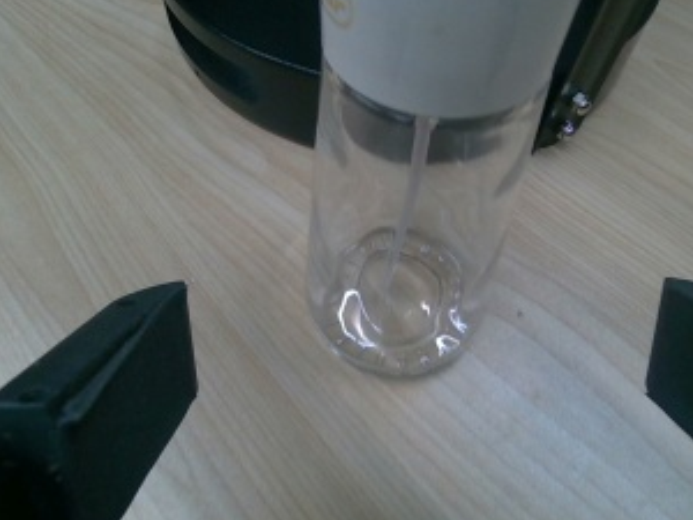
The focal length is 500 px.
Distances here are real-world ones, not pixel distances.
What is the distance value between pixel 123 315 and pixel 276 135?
0.530ft

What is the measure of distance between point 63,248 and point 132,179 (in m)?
0.038

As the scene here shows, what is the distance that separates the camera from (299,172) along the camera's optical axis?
8.43 inches

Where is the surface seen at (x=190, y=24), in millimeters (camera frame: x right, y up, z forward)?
(-63, 96, 208)

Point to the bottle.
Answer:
(410, 248)

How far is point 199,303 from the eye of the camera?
0.182 metres

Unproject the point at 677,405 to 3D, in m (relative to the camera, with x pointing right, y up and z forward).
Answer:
(0.056, -0.025, 0.081)

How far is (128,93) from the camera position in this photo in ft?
0.779

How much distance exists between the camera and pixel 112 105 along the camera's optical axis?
234mm

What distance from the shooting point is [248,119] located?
22.9 cm

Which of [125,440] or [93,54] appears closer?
[125,440]

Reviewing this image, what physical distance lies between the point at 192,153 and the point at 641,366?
0.638 ft

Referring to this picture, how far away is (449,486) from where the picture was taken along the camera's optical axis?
0.494 feet

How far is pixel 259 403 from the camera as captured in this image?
164 mm

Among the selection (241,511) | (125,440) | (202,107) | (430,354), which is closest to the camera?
(125,440)

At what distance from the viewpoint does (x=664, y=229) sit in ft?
0.659

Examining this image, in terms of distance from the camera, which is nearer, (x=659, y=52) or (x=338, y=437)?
(x=338, y=437)

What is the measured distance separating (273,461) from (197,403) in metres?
0.031
